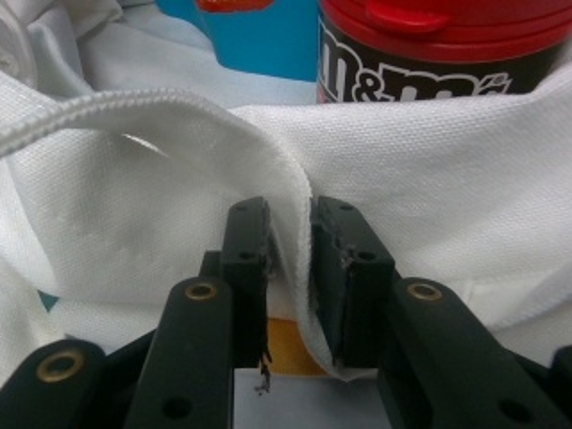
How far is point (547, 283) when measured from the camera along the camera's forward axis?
0.095 metres

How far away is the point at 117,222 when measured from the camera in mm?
100

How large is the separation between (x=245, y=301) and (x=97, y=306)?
0.053 m

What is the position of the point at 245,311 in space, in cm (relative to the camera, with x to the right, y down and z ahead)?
(-0.8, 1.9, 7.4)

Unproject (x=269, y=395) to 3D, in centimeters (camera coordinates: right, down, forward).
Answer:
(-0.5, 5.1, 10.9)

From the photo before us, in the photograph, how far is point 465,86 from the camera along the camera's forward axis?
3.66 inches

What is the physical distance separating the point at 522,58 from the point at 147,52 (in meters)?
0.170

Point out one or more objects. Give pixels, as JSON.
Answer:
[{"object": "bag strap", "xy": [42, 120]}]

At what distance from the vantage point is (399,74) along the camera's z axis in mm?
94

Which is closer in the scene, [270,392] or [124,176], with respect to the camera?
[124,176]

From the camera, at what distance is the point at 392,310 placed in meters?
0.071

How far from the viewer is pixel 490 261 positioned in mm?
98

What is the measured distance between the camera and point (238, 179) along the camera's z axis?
3.62 inches

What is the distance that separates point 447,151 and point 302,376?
72 mm

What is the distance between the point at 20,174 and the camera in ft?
0.263

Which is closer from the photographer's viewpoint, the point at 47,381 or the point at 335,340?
the point at 47,381

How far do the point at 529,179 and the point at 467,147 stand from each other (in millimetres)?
23

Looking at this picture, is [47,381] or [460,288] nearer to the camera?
[47,381]
